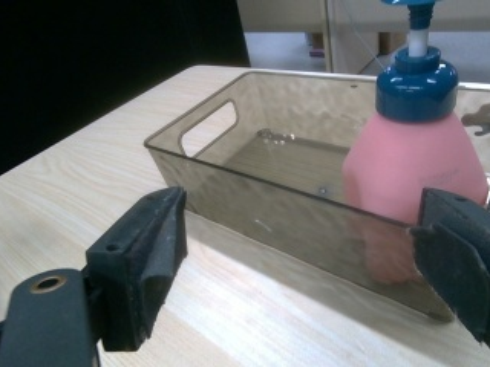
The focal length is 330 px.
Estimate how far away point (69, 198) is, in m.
0.39
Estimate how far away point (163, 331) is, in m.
0.23
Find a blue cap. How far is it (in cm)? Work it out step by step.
Position in the image: (418, 80)
Endpoints: (416, 57), (416, 121)
Span in the image = 121 - 57 = 64 px
Actual span ≈ 2.9 cm
Depth = focal length × actual span / span in the image = 330 × 2.9 / 64 = 15.0 cm
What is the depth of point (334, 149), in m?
0.36
